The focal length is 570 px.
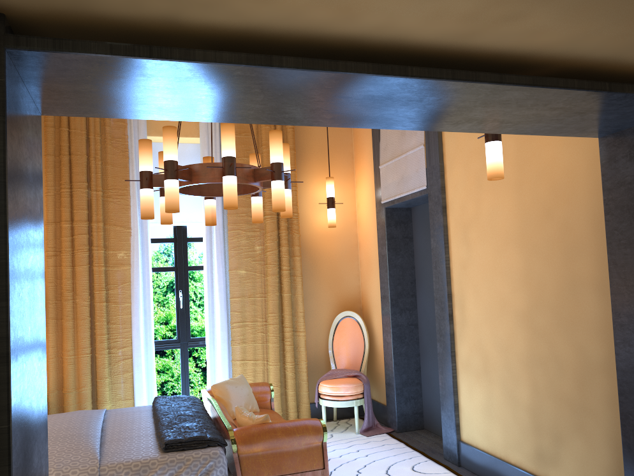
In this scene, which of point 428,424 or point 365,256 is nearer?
point 428,424

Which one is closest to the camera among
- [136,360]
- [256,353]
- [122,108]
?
[122,108]

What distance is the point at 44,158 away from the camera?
5.21 metres

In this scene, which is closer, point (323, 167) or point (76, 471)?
point (76, 471)

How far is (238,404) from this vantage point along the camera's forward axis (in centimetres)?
459

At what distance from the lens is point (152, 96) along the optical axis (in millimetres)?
1835

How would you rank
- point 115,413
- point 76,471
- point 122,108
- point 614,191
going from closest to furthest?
point 122,108 < point 614,191 < point 76,471 < point 115,413

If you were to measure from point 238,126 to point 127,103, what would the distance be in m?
3.98

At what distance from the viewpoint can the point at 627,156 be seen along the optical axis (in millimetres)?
2575

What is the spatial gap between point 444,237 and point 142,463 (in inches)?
106

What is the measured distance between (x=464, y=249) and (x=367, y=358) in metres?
2.02

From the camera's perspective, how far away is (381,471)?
4291 millimetres

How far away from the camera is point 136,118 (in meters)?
2.07

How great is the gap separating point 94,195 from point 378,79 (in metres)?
4.17

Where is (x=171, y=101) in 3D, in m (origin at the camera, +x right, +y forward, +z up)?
(-0.49, 1.90, 0.46)

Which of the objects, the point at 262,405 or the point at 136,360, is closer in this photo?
the point at 262,405

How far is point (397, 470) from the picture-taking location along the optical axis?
169 inches

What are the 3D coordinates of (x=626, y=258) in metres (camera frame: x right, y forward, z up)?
(1.42, 2.59, -0.09)

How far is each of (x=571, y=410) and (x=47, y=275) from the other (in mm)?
4365

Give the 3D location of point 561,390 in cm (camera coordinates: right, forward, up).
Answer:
(144, 331, -90)

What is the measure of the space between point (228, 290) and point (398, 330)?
175 centimetres

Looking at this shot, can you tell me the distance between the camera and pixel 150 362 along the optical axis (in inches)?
213

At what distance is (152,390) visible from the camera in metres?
5.40
